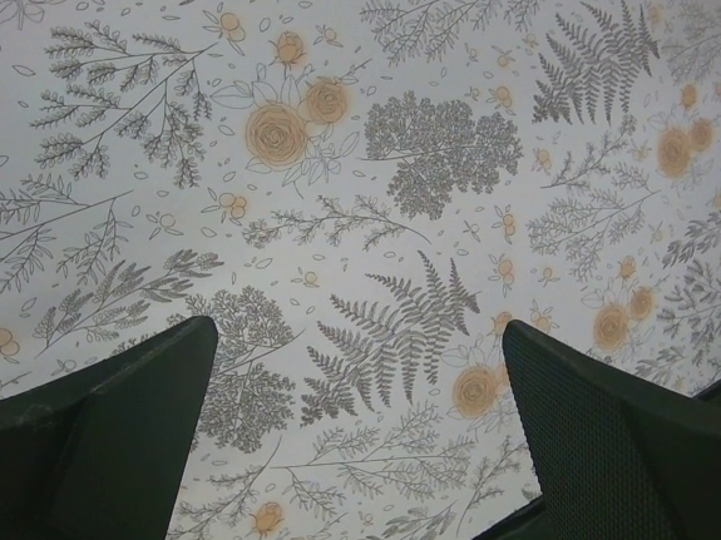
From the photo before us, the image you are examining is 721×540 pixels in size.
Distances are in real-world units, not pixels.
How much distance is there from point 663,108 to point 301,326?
0.378 m

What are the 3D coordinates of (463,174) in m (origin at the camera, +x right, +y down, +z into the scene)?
(0.076, -0.070, 0.361)

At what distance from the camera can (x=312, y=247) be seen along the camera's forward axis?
322mm

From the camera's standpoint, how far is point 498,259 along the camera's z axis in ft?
1.241

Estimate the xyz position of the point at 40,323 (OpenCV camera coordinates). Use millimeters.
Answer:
(-175, 29, 266)

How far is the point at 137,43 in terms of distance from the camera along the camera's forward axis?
276 mm

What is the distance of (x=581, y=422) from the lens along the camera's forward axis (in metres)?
0.097

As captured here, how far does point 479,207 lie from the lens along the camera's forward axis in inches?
14.51

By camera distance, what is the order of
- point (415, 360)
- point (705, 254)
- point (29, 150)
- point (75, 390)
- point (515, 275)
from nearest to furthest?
1. point (75, 390)
2. point (29, 150)
3. point (415, 360)
4. point (515, 275)
5. point (705, 254)

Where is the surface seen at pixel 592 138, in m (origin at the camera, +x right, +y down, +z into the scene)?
(0.193, -0.110, 0.407)

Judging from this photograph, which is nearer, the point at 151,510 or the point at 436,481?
the point at 151,510

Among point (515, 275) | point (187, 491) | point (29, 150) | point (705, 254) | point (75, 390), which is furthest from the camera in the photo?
point (705, 254)

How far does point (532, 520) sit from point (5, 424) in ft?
1.426

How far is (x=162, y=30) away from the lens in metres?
0.280

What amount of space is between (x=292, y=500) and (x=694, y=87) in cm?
49.5

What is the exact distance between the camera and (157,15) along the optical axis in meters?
0.279

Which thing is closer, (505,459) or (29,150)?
(29,150)

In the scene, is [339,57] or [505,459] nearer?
[339,57]

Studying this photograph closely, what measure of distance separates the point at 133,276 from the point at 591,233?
1.155ft

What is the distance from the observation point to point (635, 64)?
1.378 feet

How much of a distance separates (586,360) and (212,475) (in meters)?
0.268

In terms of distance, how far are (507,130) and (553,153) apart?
4.8cm

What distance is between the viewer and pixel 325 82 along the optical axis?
318 millimetres
